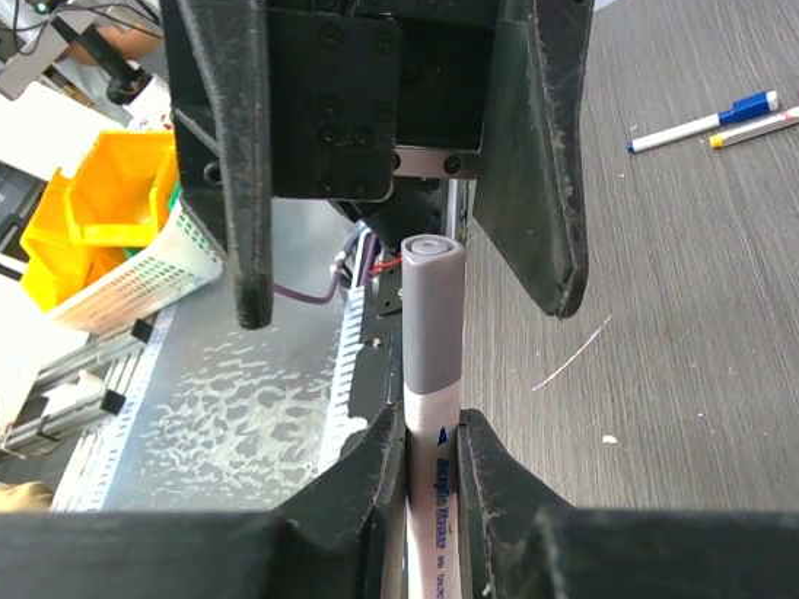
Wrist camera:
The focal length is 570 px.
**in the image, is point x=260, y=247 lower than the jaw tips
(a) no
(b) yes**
(a)

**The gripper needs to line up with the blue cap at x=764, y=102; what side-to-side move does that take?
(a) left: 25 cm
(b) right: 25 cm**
(b)

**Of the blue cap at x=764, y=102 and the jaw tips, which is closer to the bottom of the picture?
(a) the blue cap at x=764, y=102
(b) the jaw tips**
(b)

